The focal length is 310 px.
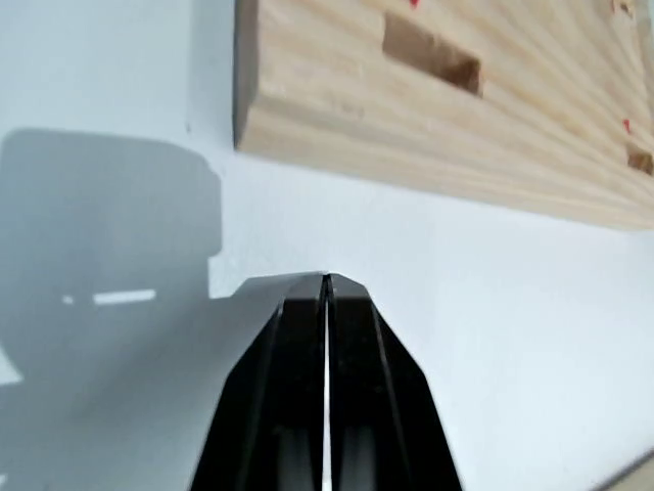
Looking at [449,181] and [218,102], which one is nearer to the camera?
[218,102]

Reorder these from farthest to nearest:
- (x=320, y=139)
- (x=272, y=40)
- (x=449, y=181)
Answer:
(x=449, y=181), (x=320, y=139), (x=272, y=40)

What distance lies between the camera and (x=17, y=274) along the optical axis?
0.075m

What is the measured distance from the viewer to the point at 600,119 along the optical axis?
5.52 inches

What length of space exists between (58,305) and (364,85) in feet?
0.313

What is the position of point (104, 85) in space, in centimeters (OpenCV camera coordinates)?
(-6.1, -4.9, 8.5)

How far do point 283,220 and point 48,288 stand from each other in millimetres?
65

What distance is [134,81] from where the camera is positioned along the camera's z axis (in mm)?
88

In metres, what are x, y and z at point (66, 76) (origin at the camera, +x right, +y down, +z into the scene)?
(-0.069, -0.050, 0.081)

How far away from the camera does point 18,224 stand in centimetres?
7.5

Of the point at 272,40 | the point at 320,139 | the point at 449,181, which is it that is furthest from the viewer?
the point at 449,181

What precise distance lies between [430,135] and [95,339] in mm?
108

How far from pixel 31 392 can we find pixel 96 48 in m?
0.091

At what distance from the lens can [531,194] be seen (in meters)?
0.142

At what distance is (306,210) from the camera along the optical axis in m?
0.108

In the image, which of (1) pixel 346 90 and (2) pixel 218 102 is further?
(2) pixel 218 102

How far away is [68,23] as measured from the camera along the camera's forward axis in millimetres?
82

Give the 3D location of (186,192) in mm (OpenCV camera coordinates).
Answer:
(-41, -21, 92)

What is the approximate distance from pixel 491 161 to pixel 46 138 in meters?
0.132

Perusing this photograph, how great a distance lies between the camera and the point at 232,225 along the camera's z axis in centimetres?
9.7

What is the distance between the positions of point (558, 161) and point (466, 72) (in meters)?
0.052

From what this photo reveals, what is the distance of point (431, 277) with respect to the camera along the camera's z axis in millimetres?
132

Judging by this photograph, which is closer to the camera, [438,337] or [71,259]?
[71,259]
